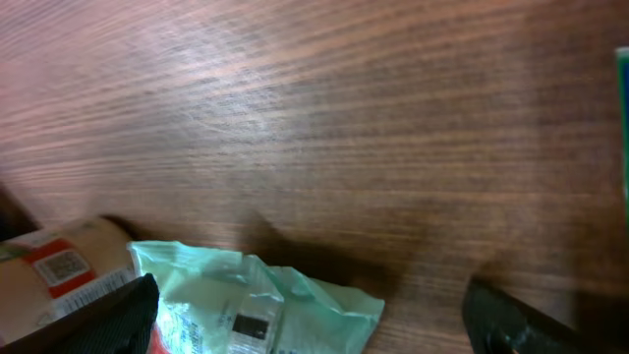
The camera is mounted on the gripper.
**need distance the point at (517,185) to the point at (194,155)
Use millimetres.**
113

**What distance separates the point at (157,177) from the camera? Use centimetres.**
14.0

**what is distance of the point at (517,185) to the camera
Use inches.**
3.4

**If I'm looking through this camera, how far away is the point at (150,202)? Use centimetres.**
14.5

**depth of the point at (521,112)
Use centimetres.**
8.2

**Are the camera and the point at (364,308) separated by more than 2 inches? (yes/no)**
Yes.

